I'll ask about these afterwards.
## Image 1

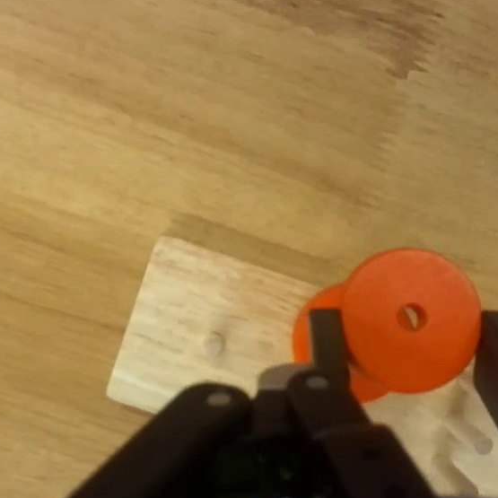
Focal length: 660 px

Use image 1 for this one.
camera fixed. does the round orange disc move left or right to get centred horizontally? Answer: left
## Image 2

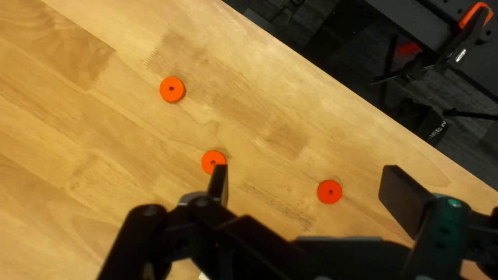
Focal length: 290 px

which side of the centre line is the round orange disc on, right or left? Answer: right
